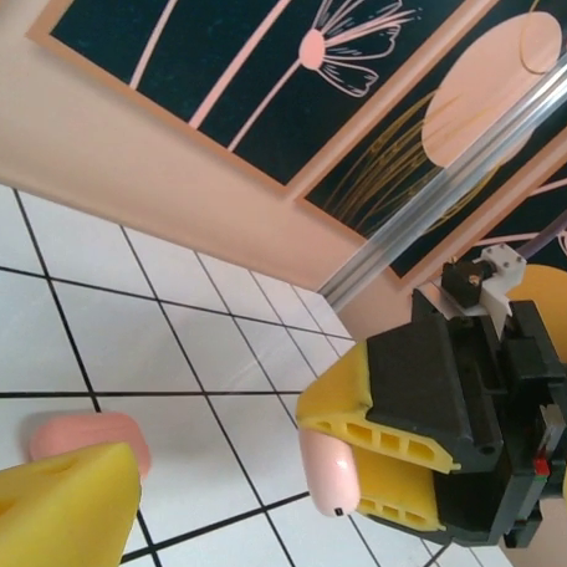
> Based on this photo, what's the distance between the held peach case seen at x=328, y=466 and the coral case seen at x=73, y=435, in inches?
I'd say 5.7 in.
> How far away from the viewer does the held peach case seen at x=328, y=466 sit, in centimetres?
The depth is 19.0 cm.
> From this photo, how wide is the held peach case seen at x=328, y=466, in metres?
My estimate is 0.020 m.
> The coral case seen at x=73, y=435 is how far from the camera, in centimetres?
The camera is 24.8 cm from the coral case seen at x=73, y=435.
